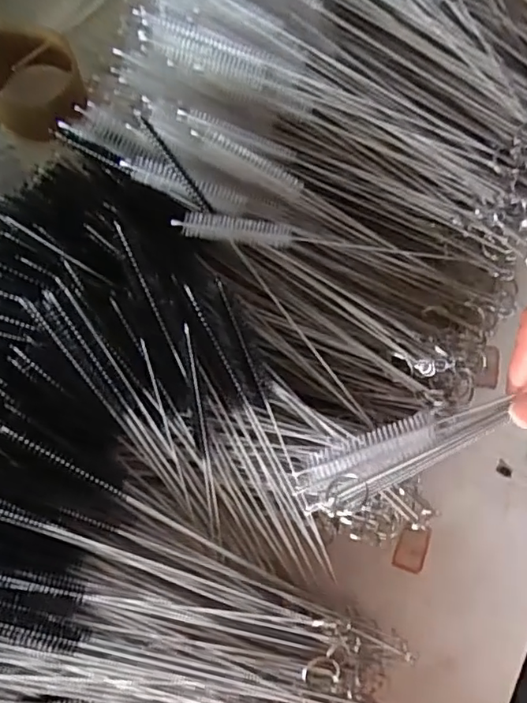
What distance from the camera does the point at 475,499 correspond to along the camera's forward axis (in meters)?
0.460

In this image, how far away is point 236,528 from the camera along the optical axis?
0.397 meters

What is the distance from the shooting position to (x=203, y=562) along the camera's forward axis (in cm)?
37.7

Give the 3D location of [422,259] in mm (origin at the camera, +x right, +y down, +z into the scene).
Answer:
(123, -71, 461)

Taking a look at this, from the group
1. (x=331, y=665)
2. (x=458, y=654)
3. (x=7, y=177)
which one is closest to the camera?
(x=331, y=665)

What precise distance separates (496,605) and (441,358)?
19.2cm

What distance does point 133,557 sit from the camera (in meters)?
0.365

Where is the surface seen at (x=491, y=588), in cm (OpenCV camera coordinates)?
(17.3, 18.0, 44.2)

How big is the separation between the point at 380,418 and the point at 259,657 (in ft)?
0.596

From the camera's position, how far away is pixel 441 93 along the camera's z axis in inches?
18.12

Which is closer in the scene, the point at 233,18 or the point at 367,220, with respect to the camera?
the point at 233,18

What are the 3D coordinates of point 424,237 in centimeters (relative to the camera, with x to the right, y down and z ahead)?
(12.7, -9.0, 47.2)

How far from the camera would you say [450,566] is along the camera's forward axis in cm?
45.0

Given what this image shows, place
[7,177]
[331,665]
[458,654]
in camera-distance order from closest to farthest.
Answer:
[331,665] → [458,654] → [7,177]

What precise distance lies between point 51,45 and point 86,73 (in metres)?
0.037

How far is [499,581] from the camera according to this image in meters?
0.443

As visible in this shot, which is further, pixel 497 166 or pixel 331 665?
pixel 497 166

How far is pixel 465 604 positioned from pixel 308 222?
0.310 m

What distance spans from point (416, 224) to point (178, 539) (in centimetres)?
29.9

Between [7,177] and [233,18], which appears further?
[7,177]

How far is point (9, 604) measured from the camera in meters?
0.344

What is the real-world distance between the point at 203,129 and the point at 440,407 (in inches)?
9.85

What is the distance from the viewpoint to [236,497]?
15.60 inches
